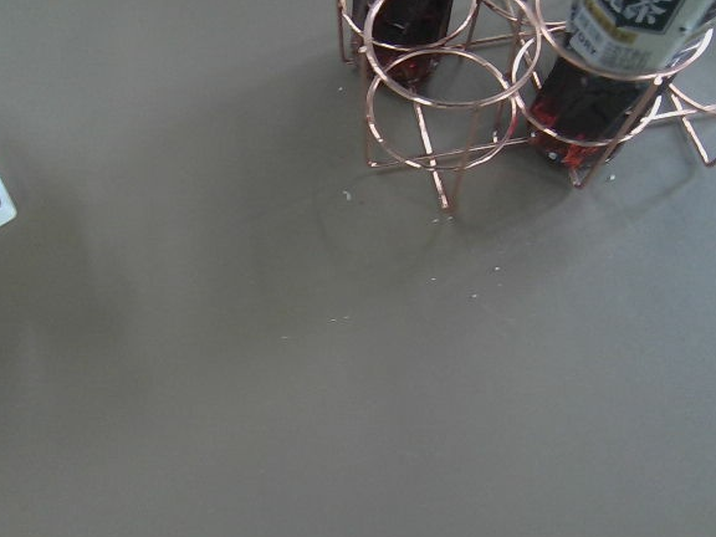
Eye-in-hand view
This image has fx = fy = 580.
1. Depth to the point at (142, 244), please. Give it in cm. Use a full sentence.
The camera sees the point at (142, 244) at a depth of 37.8 centimetres.
2. From where this photo was taken, how far away is the point at (45, 486), in cm? Use a full sentence.
The point at (45, 486) is at a depth of 32.7 centimetres.
3. Could you estimate how far the point at (40, 153) is from the camera, in cm? Use a full sentence.
The distance between the lens and the point at (40, 153) is 40.3 centimetres.
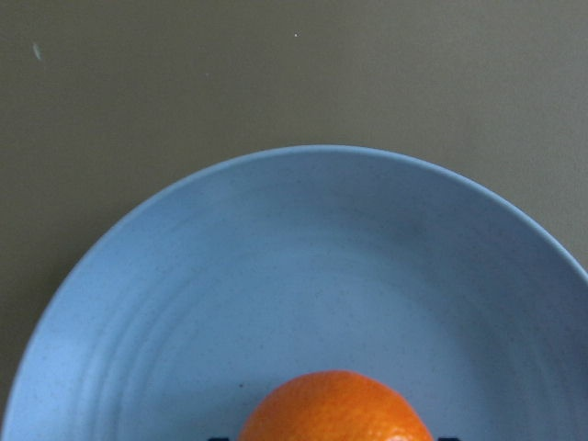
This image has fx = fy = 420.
4. Depth to the point at (340, 319), please. Give it in cm. Use a full sentence.
The camera sees the point at (340, 319) at a depth of 17.5 centimetres.
5. From where this photo was taken, how far away is the point at (528, 311), in cm? Use a full sentence.
The point at (528, 311) is at a depth of 16.3 centimetres.
6. Could you estimate how far the point at (366, 189) is from the camera, in cm? Use a full sentence.
The distance between the lens and the point at (366, 189) is 16.7 centimetres.
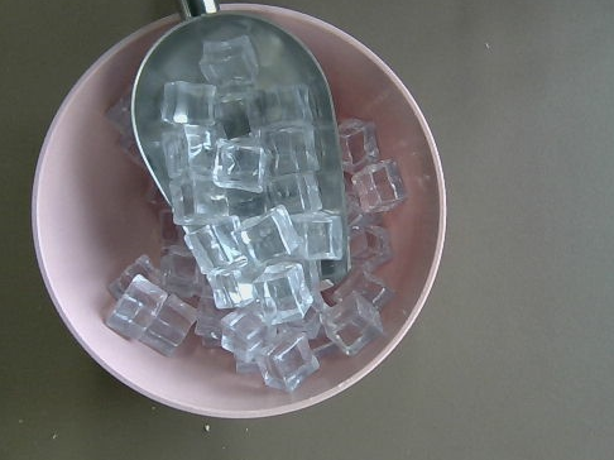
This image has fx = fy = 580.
7. Depth to the point at (365, 308), please. Give it in cm. Use a full sentence.
The camera sees the point at (365, 308) at a depth of 29.9 centimetres.
8. From where this photo was taken, how far away is the point at (312, 439), in cm? Use a full sentence.
The point at (312, 439) is at a depth of 36.9 centimetres.
9. Could you estimate how far the point at (516, 387) is from the camera, in cm? Use a full sentence.
The distance between the lens and the point at (516, 387) is 37.1 centimetres.
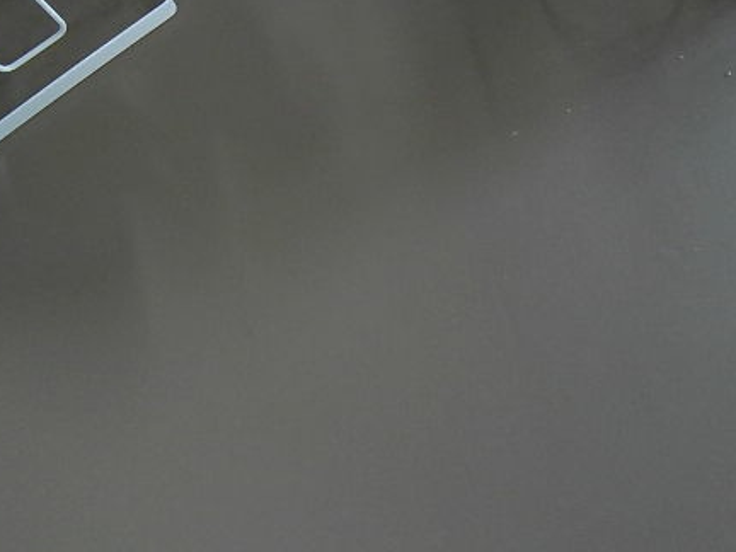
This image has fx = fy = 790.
10. Depth to the point at (196, 355), please. Give it in cm. Use a full sentence.
The camera sees the point at (196, 355) at a depth of 41.8 centimetres.
11. From where this photo was taken, how far away is the point at (123, 215), in cm? Use a full sentence.
The point at (123, 215) is at a depth of 42.9 centimetres.
12. Could you estimate how far the point at (500, 115) is from the camera, in cm? Use a full sentence.
The distance between the lens and the point at (500, 115) is 42.9 centimetres.
